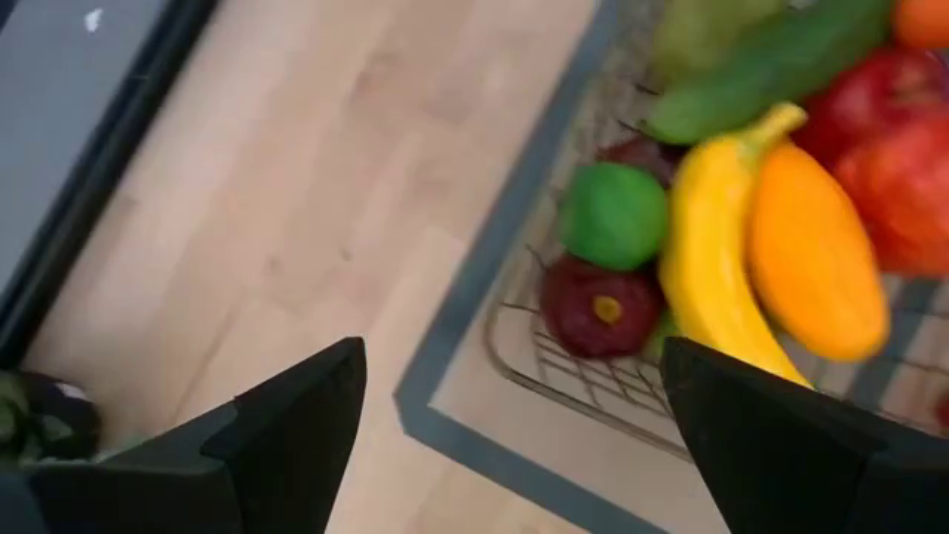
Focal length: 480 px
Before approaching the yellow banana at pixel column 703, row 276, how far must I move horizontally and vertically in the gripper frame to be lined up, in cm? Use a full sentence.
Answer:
The alignment correction needed for the yellow banana at pixel column 703, row 276 in the tool frame is 9.3 cm right and 2.2 cm down.
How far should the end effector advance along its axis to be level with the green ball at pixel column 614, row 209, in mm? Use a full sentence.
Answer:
Ignoring sideways offset, the green ball at pixel column 614, row 209 is ahead of the fingertips along the gripper's axis by 107 mm.
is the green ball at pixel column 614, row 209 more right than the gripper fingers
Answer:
yep
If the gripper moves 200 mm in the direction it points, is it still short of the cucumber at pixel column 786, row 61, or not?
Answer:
nope
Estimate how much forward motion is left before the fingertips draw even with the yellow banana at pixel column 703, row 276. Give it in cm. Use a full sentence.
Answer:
Depth-wise, along the approach, the yellow banana at pixel column 703, row 276 lies in front of the fingers by 10.9 cm.
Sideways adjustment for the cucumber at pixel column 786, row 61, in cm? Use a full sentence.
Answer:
The TCP must translate sideways to align with the cucumber at pixel column 786, row 61, by 13.7 cm right.
